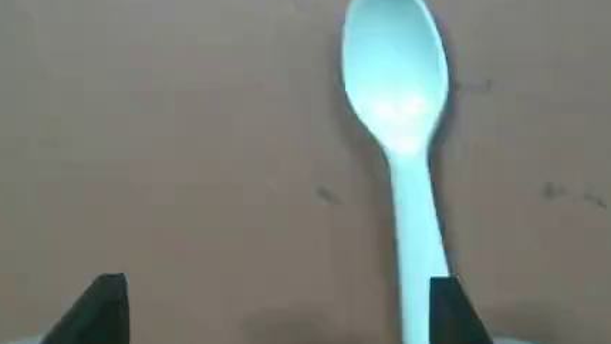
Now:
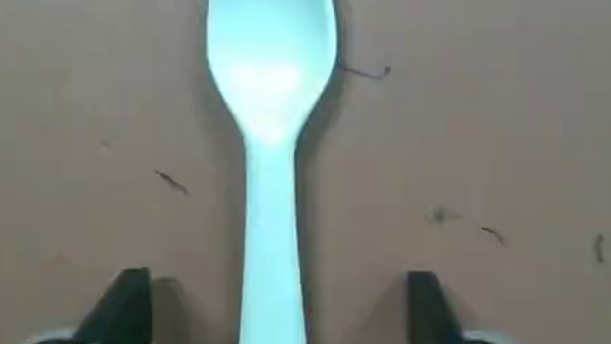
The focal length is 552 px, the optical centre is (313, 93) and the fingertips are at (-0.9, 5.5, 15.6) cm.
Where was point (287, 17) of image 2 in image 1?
[406, 57]
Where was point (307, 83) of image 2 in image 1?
[429, 103]
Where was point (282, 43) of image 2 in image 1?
[405, 76]
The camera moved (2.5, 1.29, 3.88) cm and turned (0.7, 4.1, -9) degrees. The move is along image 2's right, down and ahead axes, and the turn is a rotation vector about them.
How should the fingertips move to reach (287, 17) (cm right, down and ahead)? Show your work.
Same point in image 1: (406, 57)
Lens distortion: small
Without the rotation = (406, 57) rotated by (-0.7, -4.1, 9) degrees = (370, 76)
Parallax in x = 370 - 287 = 83 px
Pixels from centre = 370 - 313 = 57 px
Depth = (focal length * move right - pixels from centre * move ahead) / parallax = (552 * 2.5 - 57 * 3.88) / 83 = (1380 - 221.16) / 83 = 1158.84 / 83 = 14.0 cm
Right of the camera = (x - centre x) * depth / focal length = (287 - 313) * 14.0 / 552 = -0.7 cm
Down from the camera = (y - centre y) * depth / focal length = (17 - 93) * 14.0 / 552 = -1.9 cm
Offset = (right, down, depth) - fingertips = (-0.7, -1.9, 14.0) - (-0.9, 5.5, 15.6) = (0.2, -7.4, -1.6) cm
Between the fingers? no
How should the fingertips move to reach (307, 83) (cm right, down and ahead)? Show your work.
Same point in image 1: (429, 103)
Lens distortion: small
Without the rotation = (429, 103) rotated by (-0.7, -4.1, 9) degrees = (385, 124)
Parallax in x = 385 - 307 = 78 px
Pixels from centre = 385 - 313 = 72 px
Depth = (focal length * move right - pixels from centre * move ahead) / parallax = (552 * 2.5 - 72 * 3.88) / 78 = (1380 - 279.36) / 78 = 1100.64 / 78 = 14.1 cm
Right of the camera = (x - centre x) * depth / focal length = (307 - 313) * 14.1 / 552 = -0.2 cm
Down from the camera = (y - centre y) * depth / focal length = (83 - 93) * 14.1 / 552 = -0.3 cm
Offset = (right, down, depth) - fingertips = (-0.2, -0.3, 14.1) - (-0.9, 5.5, 15.6) = (0.7, -5.8, -1.5) cm
Between the fingers? no
